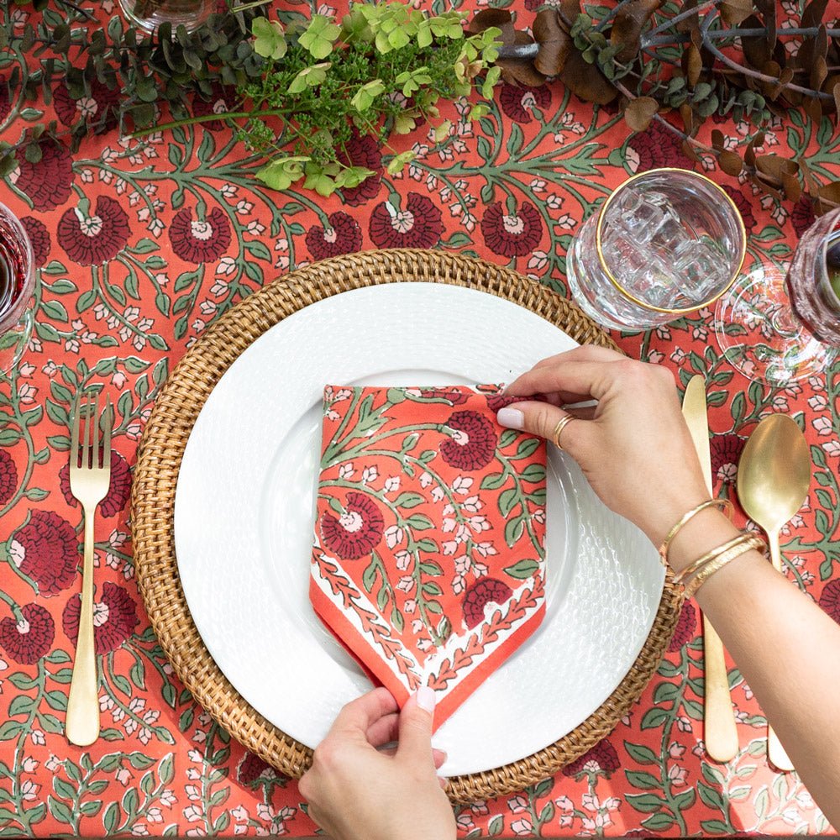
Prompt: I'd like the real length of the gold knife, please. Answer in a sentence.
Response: The physical length of the gold knife comes to roughly 22.8 centimeters.

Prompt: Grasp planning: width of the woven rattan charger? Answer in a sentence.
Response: The woven rattan charger is approximately 31.5 centimeters in width.

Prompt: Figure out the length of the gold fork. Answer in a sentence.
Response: Tip to tip, the gold fork measures about 20.5 centimeters.

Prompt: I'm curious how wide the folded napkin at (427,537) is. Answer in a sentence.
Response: The true width of the folded napkin at (427,537) is 13.2 centimeters.

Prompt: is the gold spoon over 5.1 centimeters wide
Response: Nope

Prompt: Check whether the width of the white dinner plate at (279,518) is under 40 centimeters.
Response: Yep

